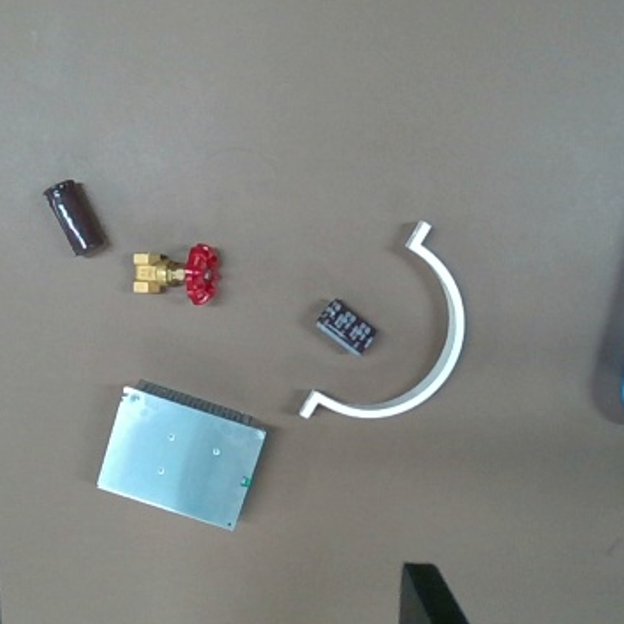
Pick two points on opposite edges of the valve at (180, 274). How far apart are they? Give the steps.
Actual size ~ 7.5 cm
Edges: (134, 274), (219, 274)
Size in pixels = 219 - 134 = 85 px
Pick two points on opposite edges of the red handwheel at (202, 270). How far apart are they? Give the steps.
Actual size ~ 5.0 cm
Edges: (202, 244), (202, 304)
Size in pixels = 304 - 244 = 60 px
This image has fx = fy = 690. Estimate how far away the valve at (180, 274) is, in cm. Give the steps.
Distance from the camera = focal length * actual size / size in pixels = 690 * 7.5 / 85 = 60.9 cm
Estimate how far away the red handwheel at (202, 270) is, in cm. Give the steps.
Distance from the camera = focal length * actual size / size in pixels = 690 * 5.0 / 60 = 57.5 cm
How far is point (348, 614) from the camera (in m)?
0.660
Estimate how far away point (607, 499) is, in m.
0.628
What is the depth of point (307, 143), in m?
0.591
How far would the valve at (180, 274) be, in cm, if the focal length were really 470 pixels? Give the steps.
Distance from the camera = focal length * actual size / size in pixels = 470 * 7.5 / 85 = 41.5 cm
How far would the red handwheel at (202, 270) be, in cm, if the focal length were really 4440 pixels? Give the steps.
Distance from the camera = focal length * actual size / size in pixels = 4440 * 5.0 / 60 = 370.0 cm
